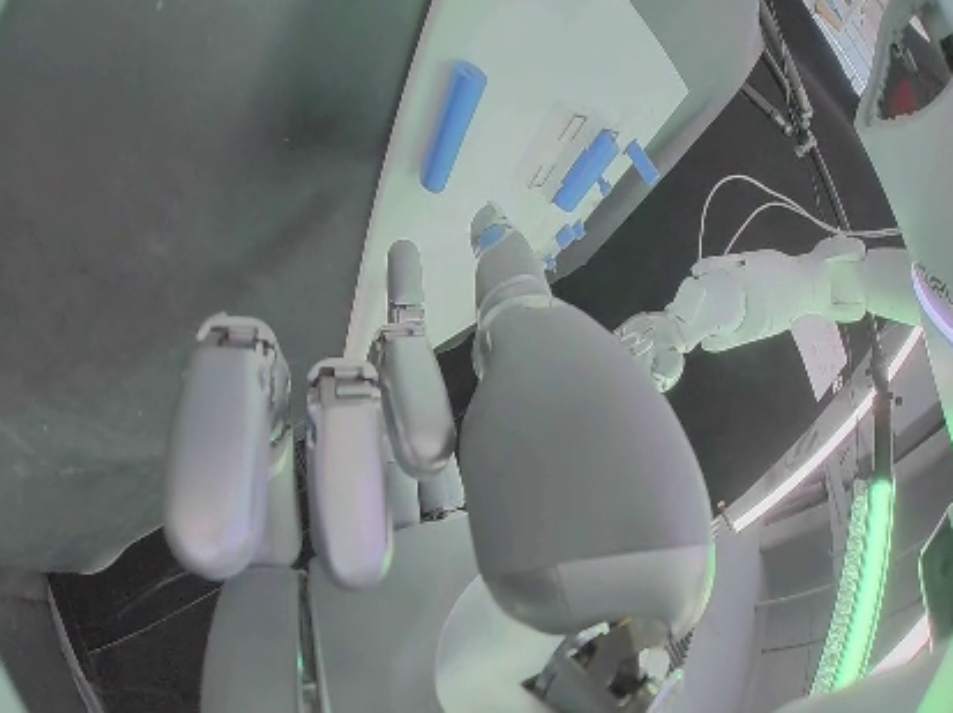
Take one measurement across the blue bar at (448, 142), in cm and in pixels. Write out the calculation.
True size ≈ 4.8 cm
Edge pixels: (434, 192), (471, 66)
Size in the image = √((471 − 434)² + (192 − 66)²) = 131 px
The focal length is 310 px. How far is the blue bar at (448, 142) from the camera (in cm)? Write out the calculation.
Depth = focal length × true size ÷ size in the image = 310 × 4.8 ÷ 131 = 11.4 cm
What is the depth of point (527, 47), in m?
0.12
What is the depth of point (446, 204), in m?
0.18
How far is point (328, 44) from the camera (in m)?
0.07
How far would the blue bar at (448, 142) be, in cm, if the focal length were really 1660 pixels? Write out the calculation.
Depth = focal length × true size ÷ size in the image = 1660 × 4.8 ÷ 131 = 60.8 cm
